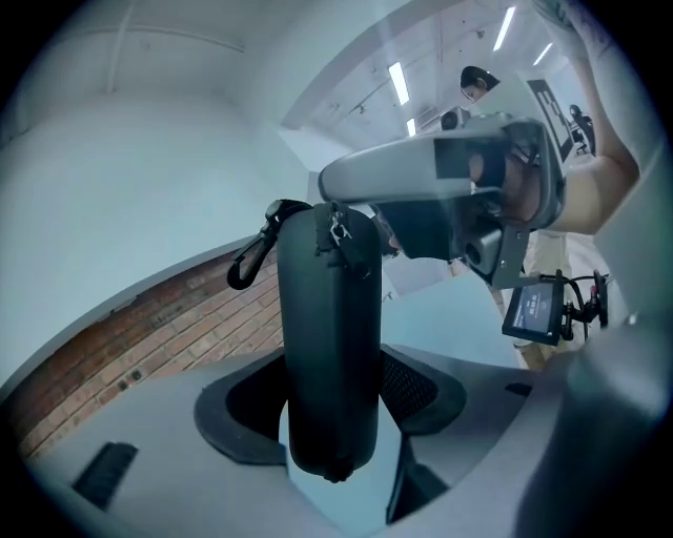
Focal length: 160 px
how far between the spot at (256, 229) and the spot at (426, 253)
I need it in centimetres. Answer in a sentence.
The Euclidean distance from the spot at (256, 229) to the spot at (426, 253) measures 84 cm.
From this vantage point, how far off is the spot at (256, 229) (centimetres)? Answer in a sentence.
From the lens, the spot at (256, 229) is about 77 cm away.
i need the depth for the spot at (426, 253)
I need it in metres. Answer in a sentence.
The distance between the lens and the spot at (426, 253) is 0.12 m.
